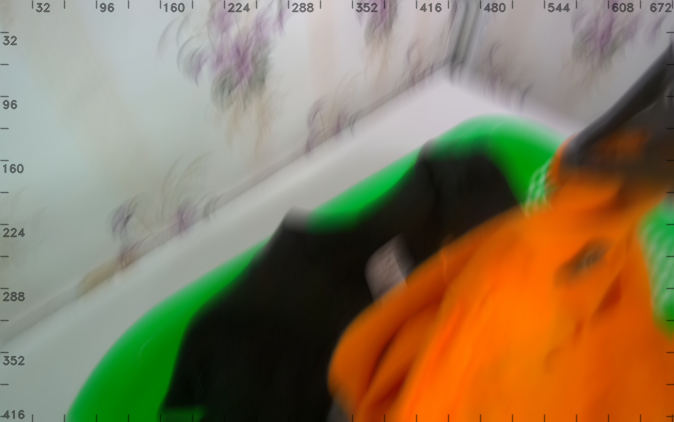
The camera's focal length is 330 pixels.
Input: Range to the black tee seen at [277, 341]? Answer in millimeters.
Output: 175 mm
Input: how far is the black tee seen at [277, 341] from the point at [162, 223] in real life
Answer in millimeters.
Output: 228 mm
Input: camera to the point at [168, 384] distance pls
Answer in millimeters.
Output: 181 mm
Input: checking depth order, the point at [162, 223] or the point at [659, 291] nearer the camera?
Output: The point at [659, 291]
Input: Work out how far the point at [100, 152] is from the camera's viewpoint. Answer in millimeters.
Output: 280 mm
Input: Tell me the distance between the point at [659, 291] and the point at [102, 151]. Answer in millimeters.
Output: 450 mm
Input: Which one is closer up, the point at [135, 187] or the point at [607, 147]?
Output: The point at [607, 147]
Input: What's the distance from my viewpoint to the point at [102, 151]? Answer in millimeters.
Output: 280 mm
